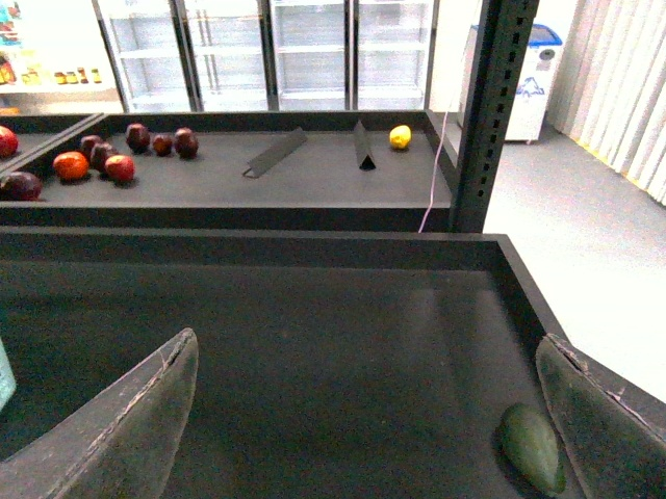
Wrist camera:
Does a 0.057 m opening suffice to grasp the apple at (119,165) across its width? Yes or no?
No
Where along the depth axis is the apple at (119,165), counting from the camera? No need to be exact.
117 cm
